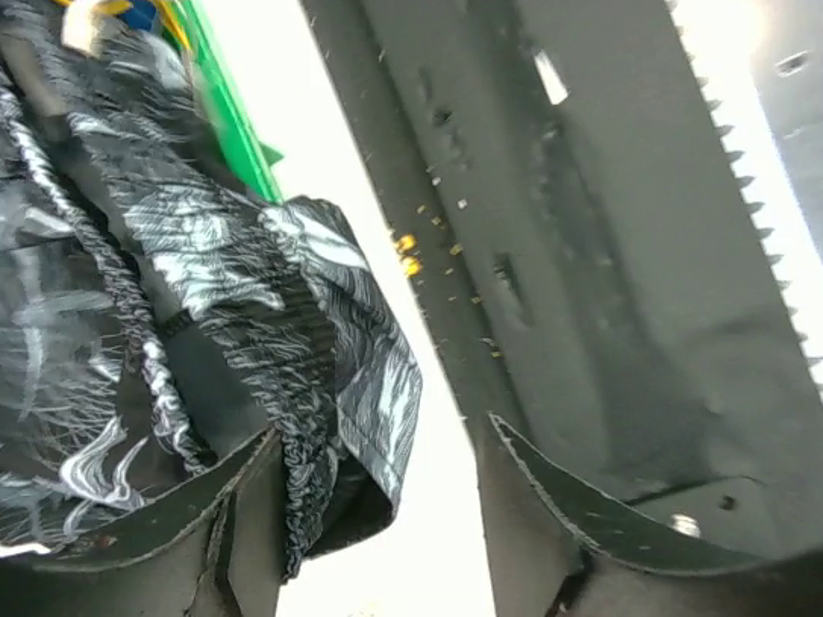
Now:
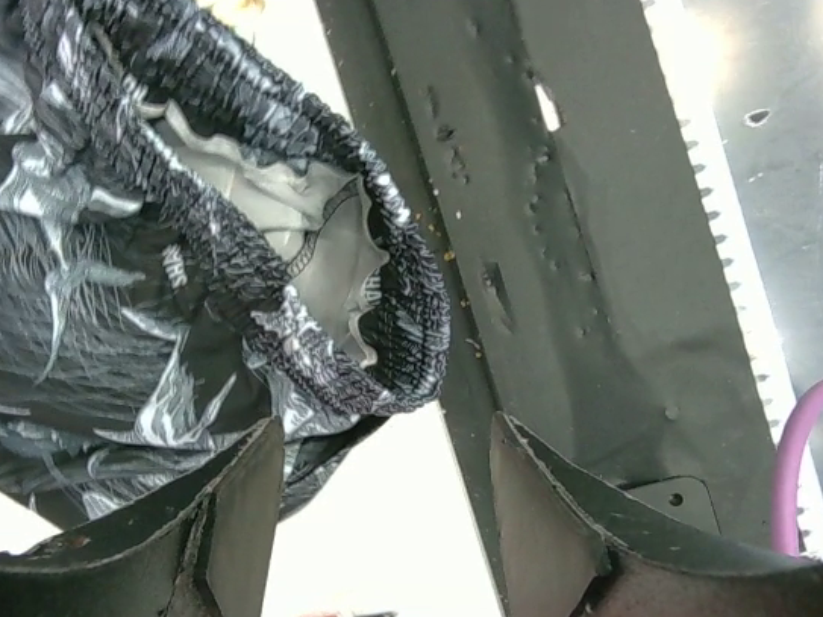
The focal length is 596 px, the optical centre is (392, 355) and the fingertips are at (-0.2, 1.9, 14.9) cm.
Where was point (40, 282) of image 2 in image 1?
[13, 314]
